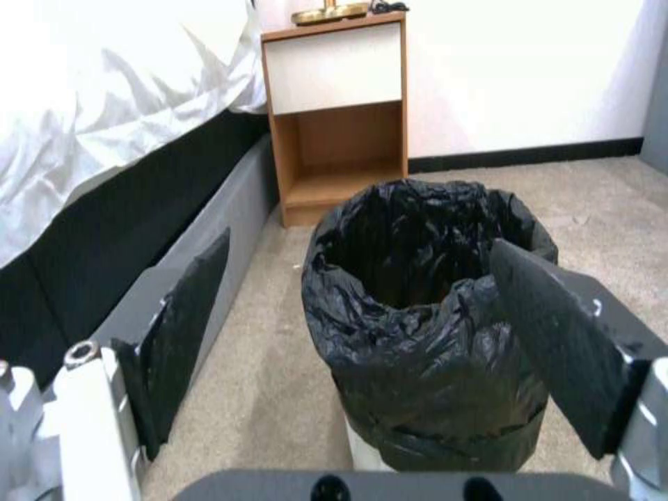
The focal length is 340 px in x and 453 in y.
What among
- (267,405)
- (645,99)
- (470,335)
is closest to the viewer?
(470,335)

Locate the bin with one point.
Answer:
[424,306]

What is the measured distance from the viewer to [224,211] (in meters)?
0.80

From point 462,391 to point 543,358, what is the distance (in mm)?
171

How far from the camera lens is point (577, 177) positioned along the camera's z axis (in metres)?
1.15

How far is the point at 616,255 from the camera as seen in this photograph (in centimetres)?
80.5

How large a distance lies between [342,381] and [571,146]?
1313 millimetres

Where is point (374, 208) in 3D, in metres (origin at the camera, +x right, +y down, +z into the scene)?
(0.058, -0.043, 0.481)

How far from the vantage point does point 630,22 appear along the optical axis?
106.3cm

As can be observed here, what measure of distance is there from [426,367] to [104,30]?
1.581ft

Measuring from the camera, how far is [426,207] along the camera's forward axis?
48.6 centimetres

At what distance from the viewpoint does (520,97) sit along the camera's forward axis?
1.19 meters

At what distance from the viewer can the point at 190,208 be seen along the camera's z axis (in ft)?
2.39

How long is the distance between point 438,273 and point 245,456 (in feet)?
1.20

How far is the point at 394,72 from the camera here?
0.91 m

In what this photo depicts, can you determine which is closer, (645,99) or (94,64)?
(94,64)

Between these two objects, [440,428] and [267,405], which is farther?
[267,405]

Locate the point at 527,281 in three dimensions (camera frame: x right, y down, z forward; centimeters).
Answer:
(6.7, 0.8, 11.8)
